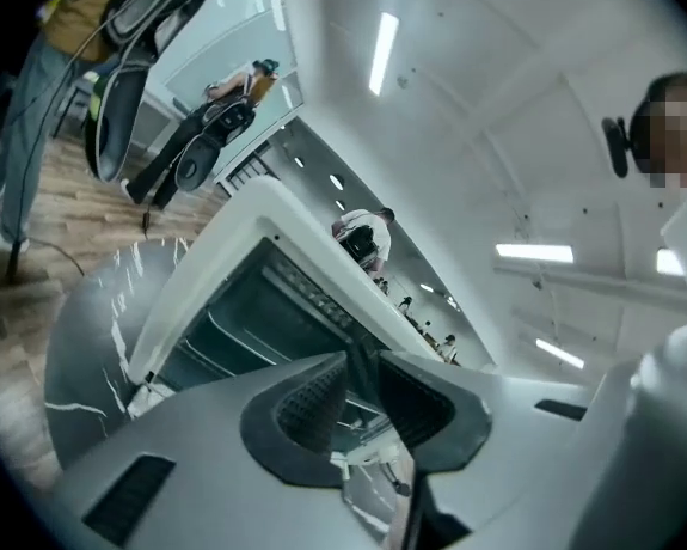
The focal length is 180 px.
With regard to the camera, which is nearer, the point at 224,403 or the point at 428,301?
the point at 224,403

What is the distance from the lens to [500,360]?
14.054 ft

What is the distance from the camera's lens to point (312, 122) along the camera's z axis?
2.80 m

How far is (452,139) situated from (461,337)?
16.291 ft

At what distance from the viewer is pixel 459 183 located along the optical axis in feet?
8.88

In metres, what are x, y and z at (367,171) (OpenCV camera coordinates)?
(0.416, -1.920, 3.025)

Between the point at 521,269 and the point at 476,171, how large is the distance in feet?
7.47

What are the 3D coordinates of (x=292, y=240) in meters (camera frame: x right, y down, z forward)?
(-0.030, -0.019, 0.102)

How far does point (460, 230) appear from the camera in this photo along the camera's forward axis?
320.2cm

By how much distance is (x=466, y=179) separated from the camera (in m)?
2.57

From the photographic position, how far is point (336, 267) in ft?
0.36

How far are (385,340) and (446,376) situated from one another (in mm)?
79

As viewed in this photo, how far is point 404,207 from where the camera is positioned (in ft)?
10.39

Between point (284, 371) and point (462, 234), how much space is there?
4126 mm

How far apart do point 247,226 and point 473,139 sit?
3454 millimetres

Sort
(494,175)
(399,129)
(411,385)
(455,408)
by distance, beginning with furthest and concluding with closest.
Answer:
(399,129), (494,175), (411,385), (455,408)

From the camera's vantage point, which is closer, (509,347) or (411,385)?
(411,385)

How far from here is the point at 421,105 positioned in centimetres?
211.2

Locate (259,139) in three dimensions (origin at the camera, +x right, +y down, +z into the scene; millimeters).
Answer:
(-1651, -2544, 2797)

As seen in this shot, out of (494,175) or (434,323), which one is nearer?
(494,175)

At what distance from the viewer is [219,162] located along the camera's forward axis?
103.53 inches

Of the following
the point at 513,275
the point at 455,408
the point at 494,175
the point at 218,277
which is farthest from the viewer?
the point at 513,275

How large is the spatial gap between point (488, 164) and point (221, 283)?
11.664 ft
